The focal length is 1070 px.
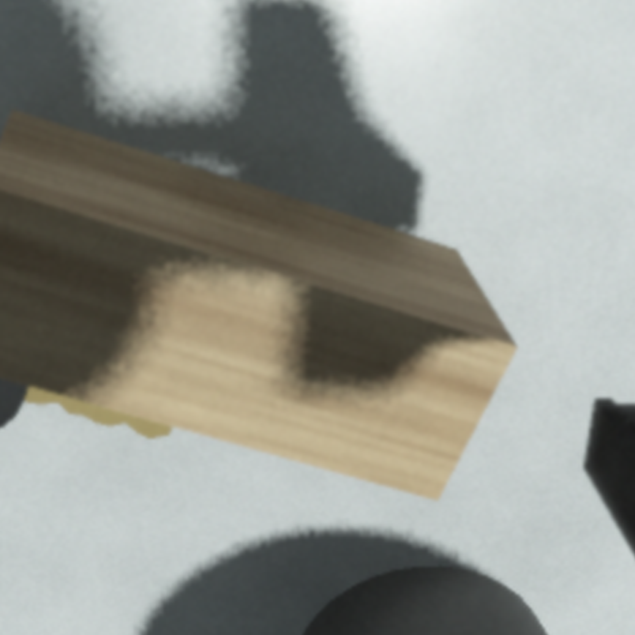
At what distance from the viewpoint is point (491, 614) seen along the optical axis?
209mm

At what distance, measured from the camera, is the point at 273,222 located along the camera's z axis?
0.539 feet

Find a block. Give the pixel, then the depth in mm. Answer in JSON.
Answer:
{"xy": [222, 309], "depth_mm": 149}

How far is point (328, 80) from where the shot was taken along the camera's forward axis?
168 millimetres

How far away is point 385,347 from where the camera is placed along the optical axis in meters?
0.156

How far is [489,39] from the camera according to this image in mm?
169

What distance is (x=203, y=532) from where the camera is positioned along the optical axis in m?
0.208
